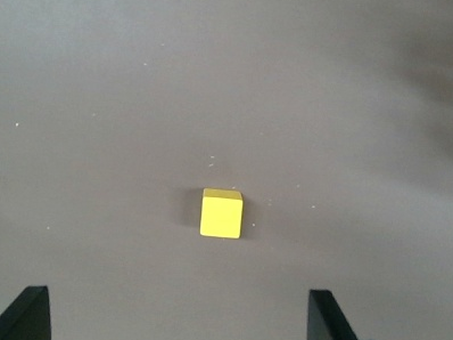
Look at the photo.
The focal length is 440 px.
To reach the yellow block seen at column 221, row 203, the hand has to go right.
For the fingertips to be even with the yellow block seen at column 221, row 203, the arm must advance 37.2 cm.
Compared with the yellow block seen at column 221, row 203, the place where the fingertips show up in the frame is lower.
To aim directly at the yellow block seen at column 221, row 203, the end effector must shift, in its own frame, down.
